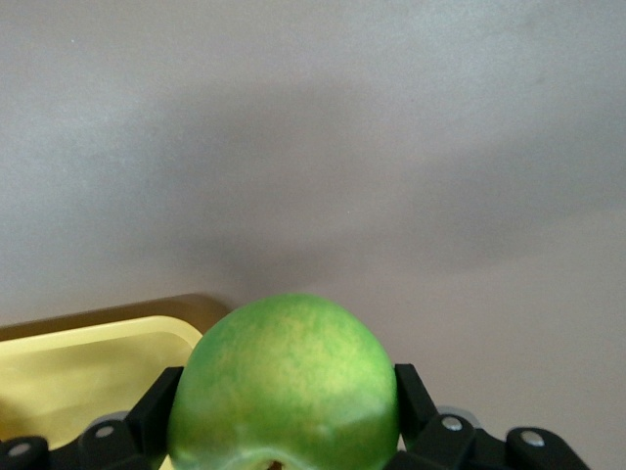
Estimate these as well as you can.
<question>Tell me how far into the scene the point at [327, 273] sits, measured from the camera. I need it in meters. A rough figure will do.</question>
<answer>Roughly 0.30 m</answer>
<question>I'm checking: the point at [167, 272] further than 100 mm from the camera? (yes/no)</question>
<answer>Yes</answer>
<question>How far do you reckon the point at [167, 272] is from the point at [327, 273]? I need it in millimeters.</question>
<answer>Roughly 128 mm</answer>
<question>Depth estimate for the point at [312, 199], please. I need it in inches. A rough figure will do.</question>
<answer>Roughly 11 in</answer>
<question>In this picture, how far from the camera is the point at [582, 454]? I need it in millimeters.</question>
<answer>Roughly 362 mm</answer>
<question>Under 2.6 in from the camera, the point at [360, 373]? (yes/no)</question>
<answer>No</answer>
